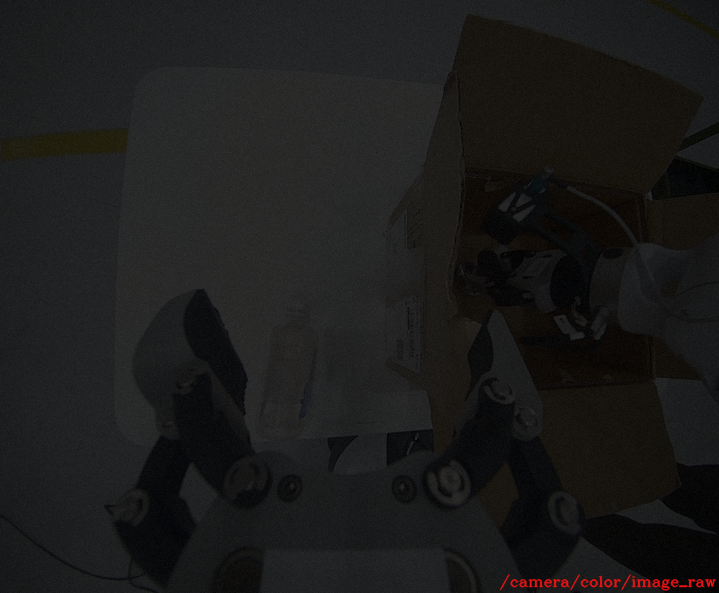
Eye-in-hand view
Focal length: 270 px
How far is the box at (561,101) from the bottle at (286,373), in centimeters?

42.6cm

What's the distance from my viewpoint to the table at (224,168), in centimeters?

41.2cm

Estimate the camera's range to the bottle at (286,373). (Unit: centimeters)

35.3cm

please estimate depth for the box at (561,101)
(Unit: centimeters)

24.3cm

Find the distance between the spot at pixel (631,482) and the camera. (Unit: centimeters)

24.1cm

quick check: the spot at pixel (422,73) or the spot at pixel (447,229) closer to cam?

the spot at pixel (447,229)

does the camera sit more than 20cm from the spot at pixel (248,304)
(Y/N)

Y

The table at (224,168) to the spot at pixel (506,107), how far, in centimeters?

38.5cm

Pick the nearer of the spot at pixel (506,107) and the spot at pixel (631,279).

the spot at pixel (631,279)

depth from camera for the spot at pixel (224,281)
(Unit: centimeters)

39.9cm

